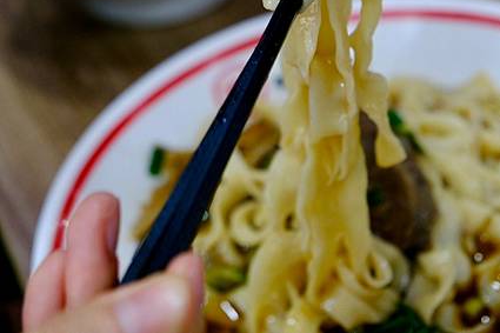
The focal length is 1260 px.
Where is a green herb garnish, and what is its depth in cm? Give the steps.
Location: (402, 130)
Opposite edges: (387, 111), (421, 153)
Apparent size = sqrt((421 - 387)**2 + (153 - 111)**2) = 54 px
True size ~ 2.3 cm
Distance from the camera = focal length * true size / apparent size = 1260 * 2.3 / 54 = 53.7 cm
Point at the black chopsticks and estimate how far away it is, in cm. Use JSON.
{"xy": [217, 142], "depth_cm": 37.2}
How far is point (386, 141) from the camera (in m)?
0.465
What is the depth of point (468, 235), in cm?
52.3
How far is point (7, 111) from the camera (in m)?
0.621
